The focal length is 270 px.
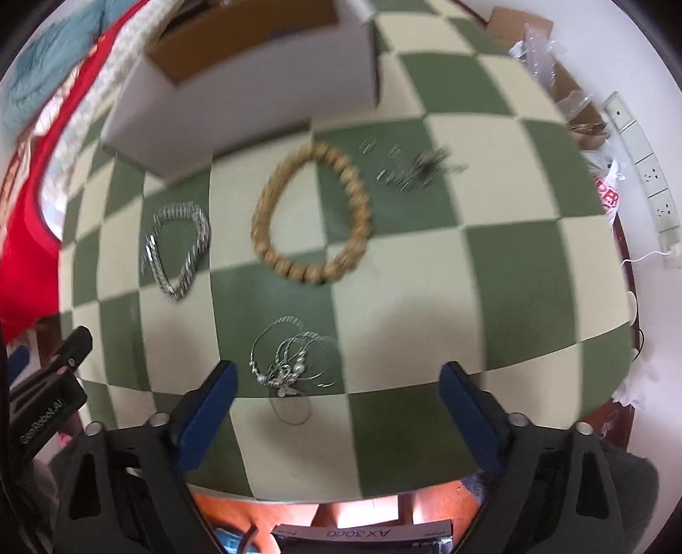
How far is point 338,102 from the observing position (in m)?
0.140

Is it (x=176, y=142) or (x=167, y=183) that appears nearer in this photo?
(x=176, y=142)

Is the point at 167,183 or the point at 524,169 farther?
the point at 167,183

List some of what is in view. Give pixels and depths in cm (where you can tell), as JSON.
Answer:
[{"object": "white cardboard box", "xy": [263, 84], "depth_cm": 11.2}, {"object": "silver chain bracelet", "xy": [179, 250]}, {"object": "power strip", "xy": [642, 166]}, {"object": "wooden bead bracelet", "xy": [312, 213]}]

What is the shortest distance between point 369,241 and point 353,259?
0.045 feet

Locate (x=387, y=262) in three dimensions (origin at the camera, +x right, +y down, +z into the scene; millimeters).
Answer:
(24, -8, 135)

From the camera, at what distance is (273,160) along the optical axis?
0.502ft

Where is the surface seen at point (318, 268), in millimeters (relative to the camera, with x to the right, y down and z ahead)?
(-11, -4, 134)

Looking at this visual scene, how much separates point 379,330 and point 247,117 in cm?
14.8

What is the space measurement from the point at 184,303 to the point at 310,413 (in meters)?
0.105

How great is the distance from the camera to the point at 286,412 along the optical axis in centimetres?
13.3

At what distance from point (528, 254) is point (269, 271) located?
14.8 centimetres

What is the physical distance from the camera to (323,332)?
5.34 inches

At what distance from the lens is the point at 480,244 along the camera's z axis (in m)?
0.129

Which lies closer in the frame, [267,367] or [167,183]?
[267,367]

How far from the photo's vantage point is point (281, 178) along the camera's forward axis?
146 mm

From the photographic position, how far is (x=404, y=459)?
0.120 metres

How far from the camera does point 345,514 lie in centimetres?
50.0
